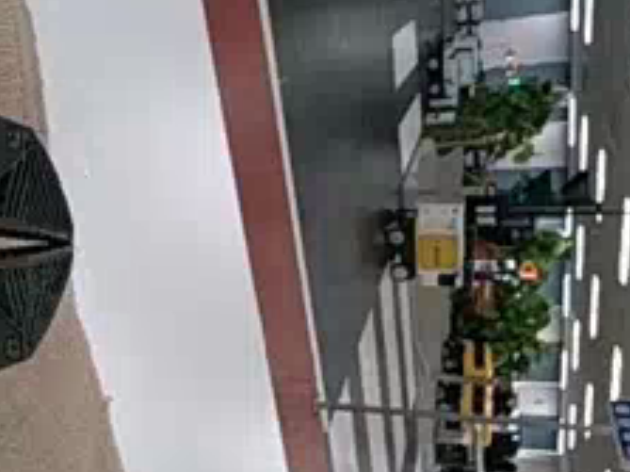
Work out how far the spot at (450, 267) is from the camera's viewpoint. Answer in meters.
5.67 meters
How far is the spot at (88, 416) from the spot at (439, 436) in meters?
8.58 meters
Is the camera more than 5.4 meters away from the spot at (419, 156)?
yes
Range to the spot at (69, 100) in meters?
0.31 meters
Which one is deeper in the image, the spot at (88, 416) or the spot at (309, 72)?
the spot at (309, 72)
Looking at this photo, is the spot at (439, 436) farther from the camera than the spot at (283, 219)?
yes
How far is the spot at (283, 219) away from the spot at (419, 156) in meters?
5.09 meters
